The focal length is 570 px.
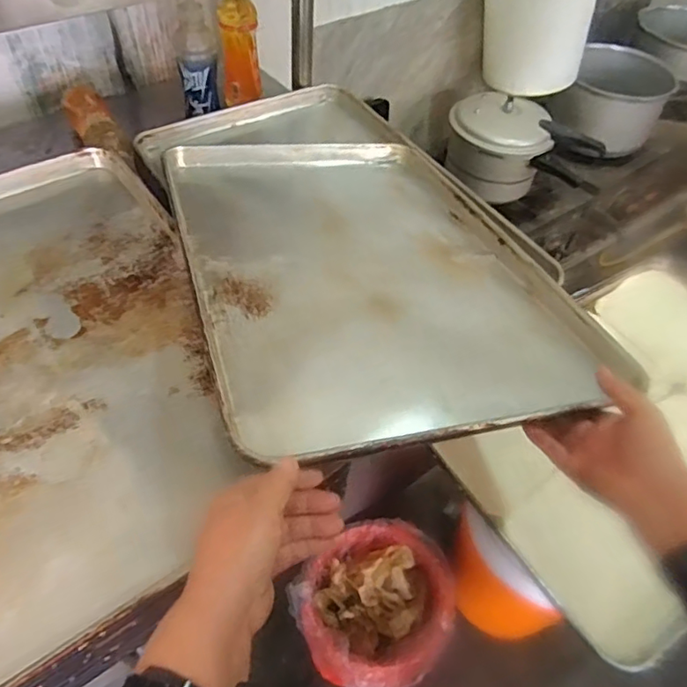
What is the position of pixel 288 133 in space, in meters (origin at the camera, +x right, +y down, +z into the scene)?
(-0.107, -0.410, 1.114)

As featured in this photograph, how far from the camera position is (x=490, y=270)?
2.382 feet

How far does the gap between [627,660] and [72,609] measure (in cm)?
54.6

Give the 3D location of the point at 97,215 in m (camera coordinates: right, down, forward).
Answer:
(-0.327, -0.170, 0.758)

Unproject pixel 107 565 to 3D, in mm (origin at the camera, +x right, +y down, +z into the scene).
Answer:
(-202, 189, 486)

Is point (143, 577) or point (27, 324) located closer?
point (143, 577)

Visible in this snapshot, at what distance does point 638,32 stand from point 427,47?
3.010ft

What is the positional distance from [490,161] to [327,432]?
1.26 metres

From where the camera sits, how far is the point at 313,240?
28.20 inches

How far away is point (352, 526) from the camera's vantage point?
3.859 ft

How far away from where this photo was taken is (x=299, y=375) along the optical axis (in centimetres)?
54.0

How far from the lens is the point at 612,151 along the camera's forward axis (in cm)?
169.8

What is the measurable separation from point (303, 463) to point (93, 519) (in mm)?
221

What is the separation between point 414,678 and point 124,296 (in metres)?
0.85

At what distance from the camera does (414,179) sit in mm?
903

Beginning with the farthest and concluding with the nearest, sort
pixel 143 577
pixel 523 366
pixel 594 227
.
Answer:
pixel 594 227, pixel 523 366, pixel 143 577

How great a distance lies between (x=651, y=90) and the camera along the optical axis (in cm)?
169.5

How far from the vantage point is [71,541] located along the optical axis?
0.49 metres

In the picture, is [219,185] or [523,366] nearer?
[523,366]

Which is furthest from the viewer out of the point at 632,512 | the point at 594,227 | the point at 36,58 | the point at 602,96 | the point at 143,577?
the point at 594,227

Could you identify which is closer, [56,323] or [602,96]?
[56,323]

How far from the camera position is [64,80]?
106.8 centimetres

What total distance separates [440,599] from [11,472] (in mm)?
836
